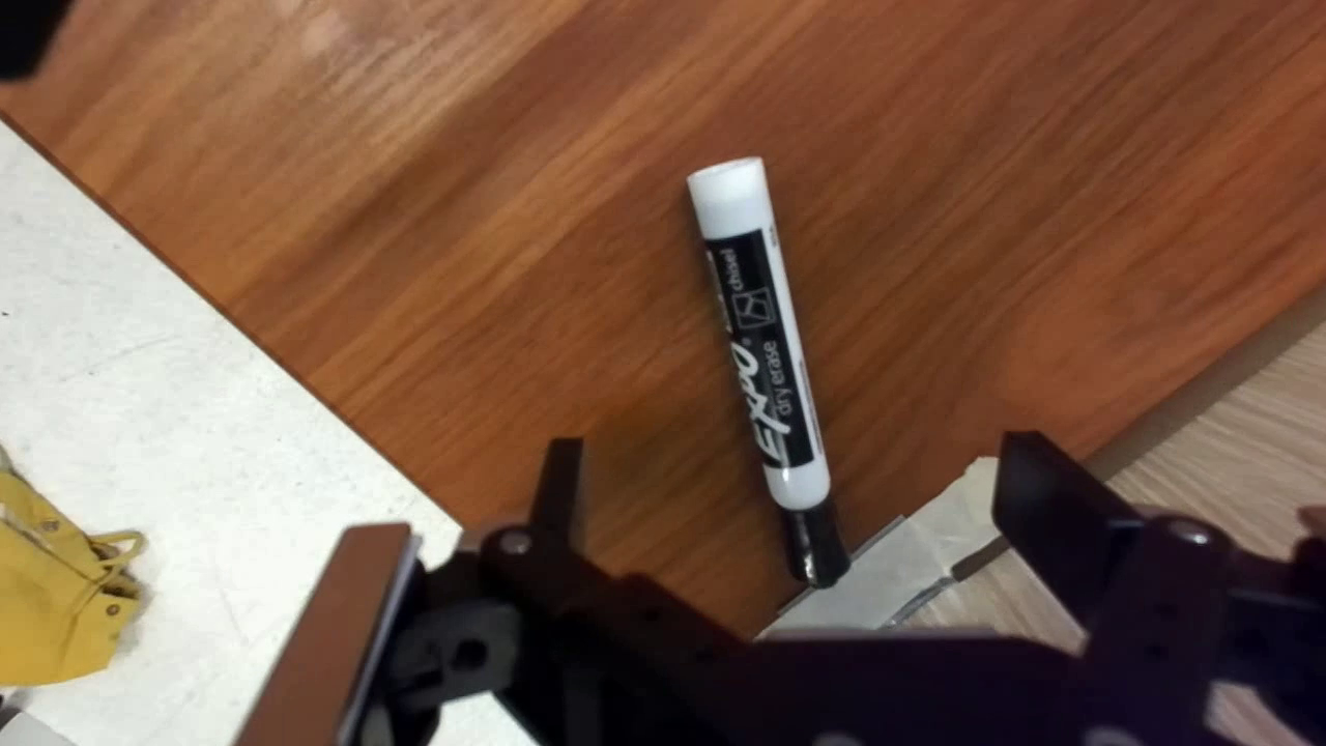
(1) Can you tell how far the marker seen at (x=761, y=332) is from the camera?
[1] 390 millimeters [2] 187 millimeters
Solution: [2]
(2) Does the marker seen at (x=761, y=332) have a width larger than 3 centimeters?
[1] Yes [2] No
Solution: [2]
